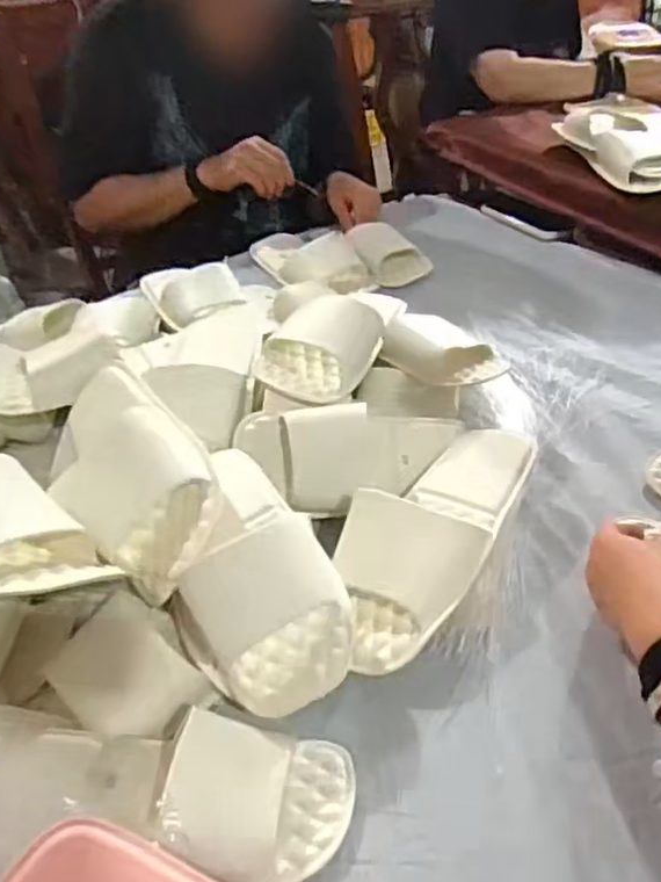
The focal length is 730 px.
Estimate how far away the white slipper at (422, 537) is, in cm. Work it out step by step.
Opposite edges: (484, 429), (356, 674)
Real size across the view ≈ 23.7 cm
Size in pixels = √((484 − 356)² + (674 − 429)²) = 276 px
Distance from the camera = focal length × real size ÷ size in pixels = 730 × 23.7 ÷ 276 = 62.7 cm
